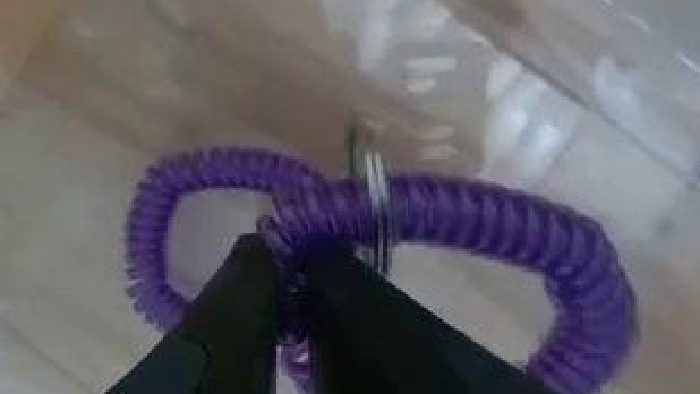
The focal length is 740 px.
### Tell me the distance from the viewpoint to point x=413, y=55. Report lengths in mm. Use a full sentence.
The camera's distance to point x=413, y=55 comes out to 167 mm.

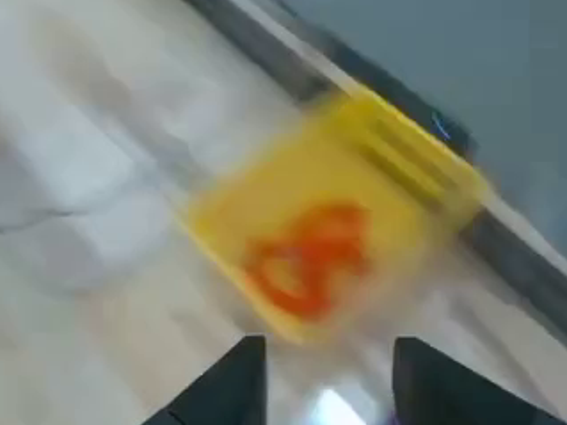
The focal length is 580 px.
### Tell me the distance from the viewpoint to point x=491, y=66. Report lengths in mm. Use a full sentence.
The camera's distance to point x=491, y=66 comes out to 454 mm.

